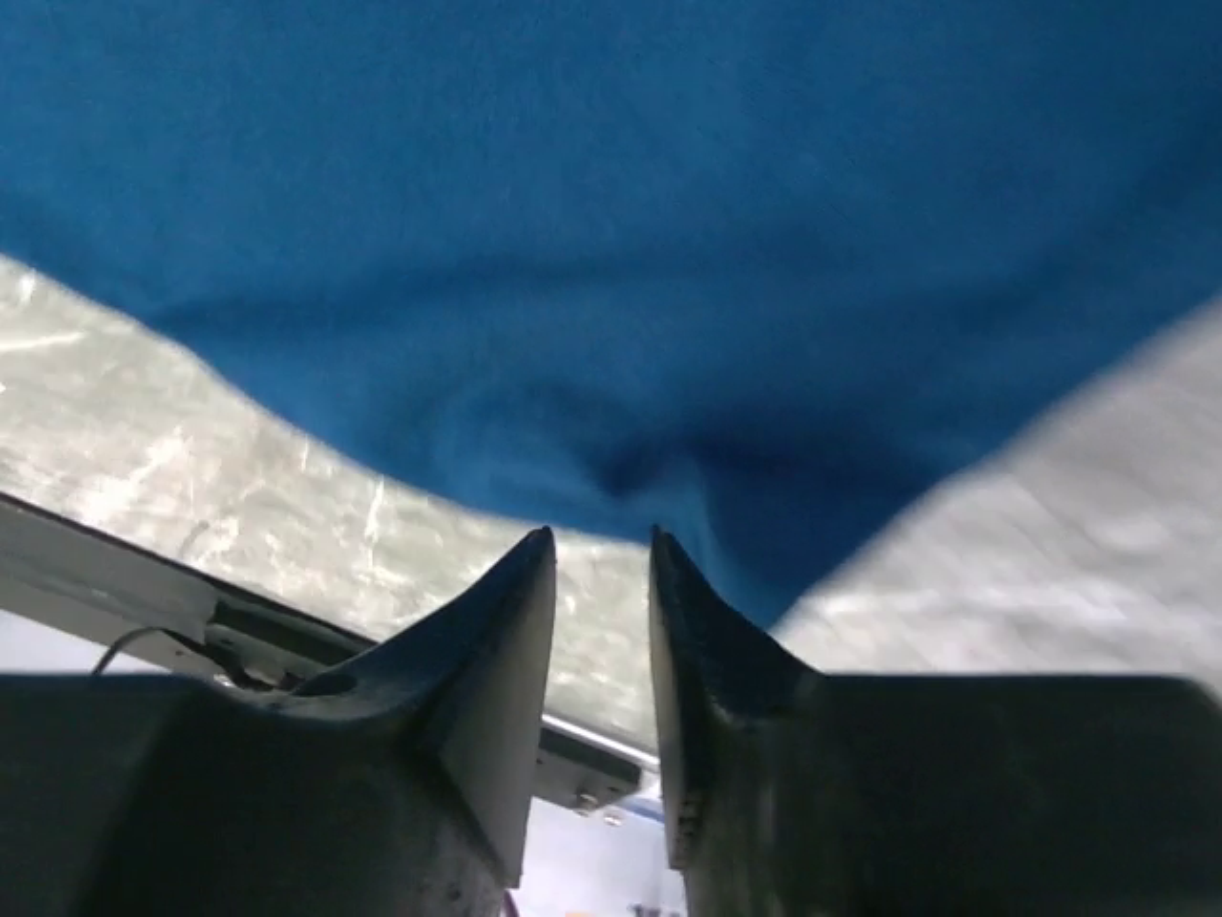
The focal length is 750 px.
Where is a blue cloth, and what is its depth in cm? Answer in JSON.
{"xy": [722, 272], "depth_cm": 14.0}
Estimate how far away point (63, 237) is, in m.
0.165
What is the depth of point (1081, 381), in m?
0.140
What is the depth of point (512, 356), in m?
0.164
